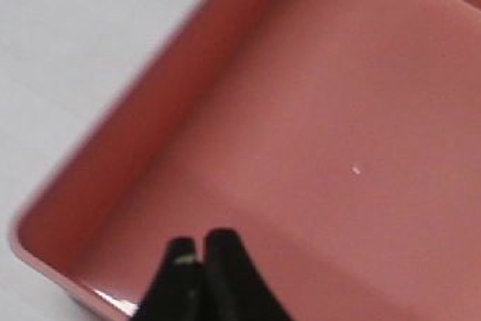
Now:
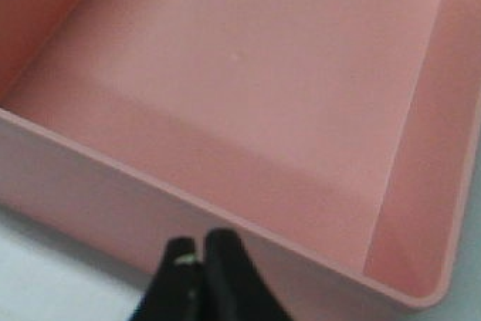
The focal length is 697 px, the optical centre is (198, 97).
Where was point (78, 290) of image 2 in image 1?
out of view
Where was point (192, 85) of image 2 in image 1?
[310, 202]
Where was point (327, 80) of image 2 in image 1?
[457, 206]
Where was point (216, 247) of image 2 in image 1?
on the gripper
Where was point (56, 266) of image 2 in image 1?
out of view
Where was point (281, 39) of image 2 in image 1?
[413, 150]
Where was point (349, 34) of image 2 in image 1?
out of view
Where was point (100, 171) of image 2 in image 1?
out of view
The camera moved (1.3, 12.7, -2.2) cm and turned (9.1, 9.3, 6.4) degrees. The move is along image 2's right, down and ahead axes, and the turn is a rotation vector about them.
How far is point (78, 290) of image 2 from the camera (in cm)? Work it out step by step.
Match in image 1: out of view, so can't triangulate
Depth by eye ≈ 33.6 cm
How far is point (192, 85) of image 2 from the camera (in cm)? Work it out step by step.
Match in image 1: (310, 202)
Lens distortion: small
Corrected for the turn = (310, 202) rotated by (-9.1, -9.3, -6.4) degrees = (215, 309)
Disparity in y = 309 − 85 = 224 px
Pixels from centre = 309 − 97 = 212 px
Depth = (focal length × move down − pixels from centre × move ahead) / disparity = (697 × 12.7 − 212 × (-2.2)) / 224 = (8851.9 − (-466.4)) / 224 = 9318.3 / 224 = 41.6 cm
